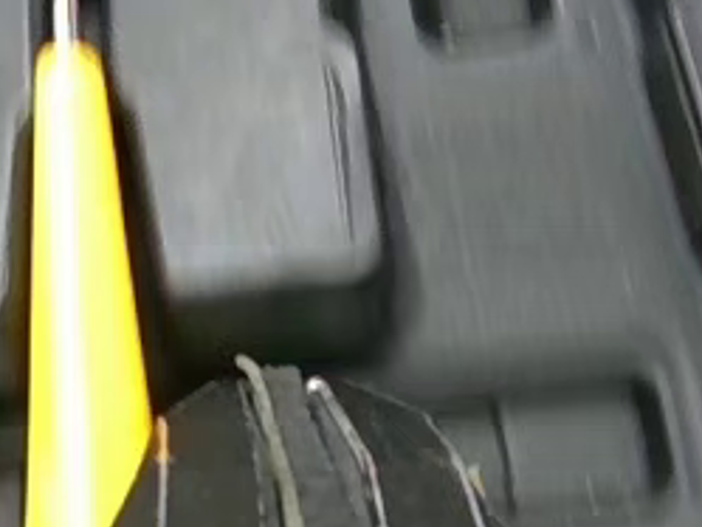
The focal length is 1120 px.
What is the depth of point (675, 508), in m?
0.10
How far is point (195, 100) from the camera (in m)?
0.10
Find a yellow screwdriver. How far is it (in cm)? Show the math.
Location: (83, 308)
Edges: (28, 302), (138, 304)
Size in the image = sqrt((138 - 28)**2 + (304 - 302)**2) = 110 px
Real size ~ 1.0 cm
Distance from the camera = focal length * real size / size in the image = 1120 * 1.0 / 110 = 10.2 cm
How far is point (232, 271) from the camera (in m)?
0.10
